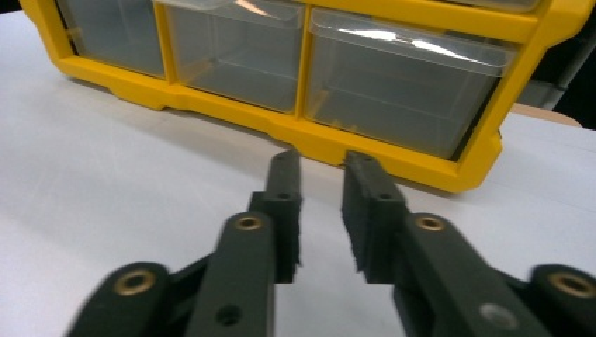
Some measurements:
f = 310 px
The spot at <221, 166> appears at a camera distance of 0.226 m.
From the viewpoint of this photo, the spot at <585, 187> is 0.246 m away.
The spot at <481, 143> lies at roughly 0.186 m from the camera.
From the viewpoint of this photo, the spot at <301, 280> is 0.162 m away.
From where the picture was taken, the spot at <454, 87> is about 0.183 m away.
The camera depth at the spot at <169, 246> is 0.170 m.
Judging by eye, the spot at <388, 302> is 0.156 m from the camera.
